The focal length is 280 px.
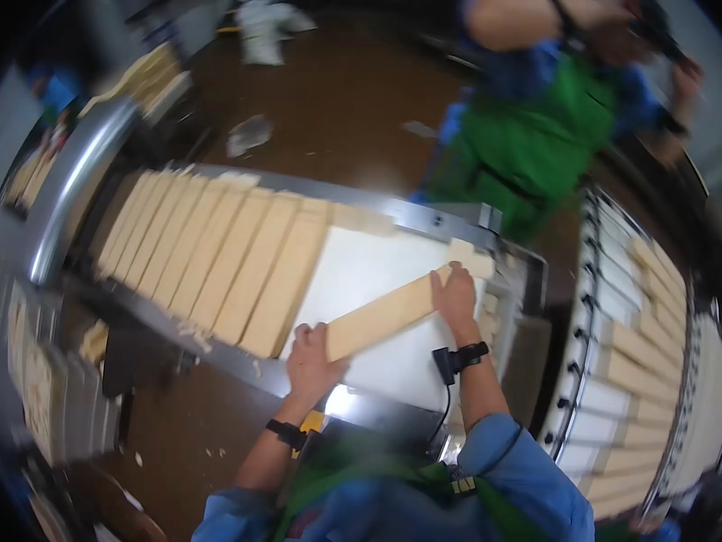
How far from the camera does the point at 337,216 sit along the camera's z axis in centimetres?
66.1

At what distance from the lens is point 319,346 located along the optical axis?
51.5 cm

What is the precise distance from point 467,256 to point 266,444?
568 mm

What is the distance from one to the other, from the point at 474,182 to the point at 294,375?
0.645m

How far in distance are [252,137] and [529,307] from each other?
221.5 centimetres

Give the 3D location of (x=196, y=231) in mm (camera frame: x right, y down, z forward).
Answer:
(-454, -110, 662)

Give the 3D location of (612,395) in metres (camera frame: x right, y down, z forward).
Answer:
(0.739, 0.366, 0.499)

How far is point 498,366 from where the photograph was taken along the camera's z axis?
1.019 meters

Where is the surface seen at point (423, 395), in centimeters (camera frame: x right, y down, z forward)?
(13.0, 26.3, 53.7)

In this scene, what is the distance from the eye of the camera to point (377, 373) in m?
0.563

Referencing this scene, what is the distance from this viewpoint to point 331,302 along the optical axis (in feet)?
1.966

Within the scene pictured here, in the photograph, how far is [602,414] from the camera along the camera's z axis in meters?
0.489

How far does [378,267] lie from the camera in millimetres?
614

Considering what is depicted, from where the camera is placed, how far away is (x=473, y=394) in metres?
0.409

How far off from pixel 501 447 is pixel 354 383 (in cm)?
35.7

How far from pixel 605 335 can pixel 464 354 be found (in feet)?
1.634

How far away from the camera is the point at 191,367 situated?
146.5 centimetres

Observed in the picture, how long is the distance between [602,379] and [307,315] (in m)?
0.803
